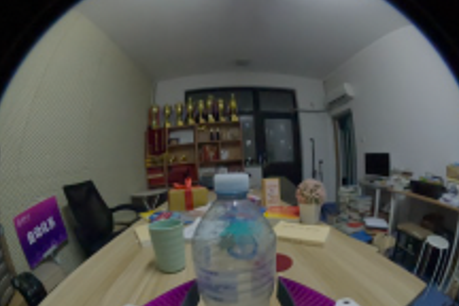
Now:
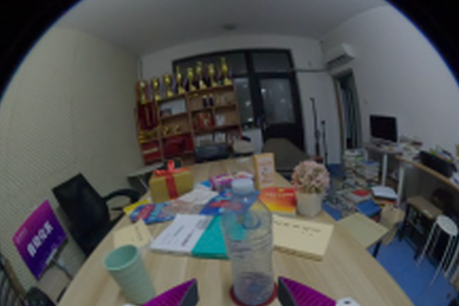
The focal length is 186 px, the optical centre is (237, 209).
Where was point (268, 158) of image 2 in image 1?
[275, 182]
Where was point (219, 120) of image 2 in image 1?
[224, 154]
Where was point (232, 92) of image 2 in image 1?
[238, 128]
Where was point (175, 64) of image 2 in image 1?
[187, 95]
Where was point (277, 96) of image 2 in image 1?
[277, 137]
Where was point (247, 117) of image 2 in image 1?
[248, 156]
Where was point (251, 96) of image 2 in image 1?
[255, 134]
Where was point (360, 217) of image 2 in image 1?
[352, 241]
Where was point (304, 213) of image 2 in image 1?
[306, 222]
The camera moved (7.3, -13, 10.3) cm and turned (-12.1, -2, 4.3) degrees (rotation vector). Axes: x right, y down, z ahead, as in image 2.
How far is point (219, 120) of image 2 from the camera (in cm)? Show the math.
Match in image 1: (224, 154)
Lens distortion: too large to triangulate
Depth ≈ 291.3 cm
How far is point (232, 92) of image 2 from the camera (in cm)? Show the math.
Match in image 1: (238, 128)
Lens distortion: too large to triangulate
Depth ≈ 280.5 cm
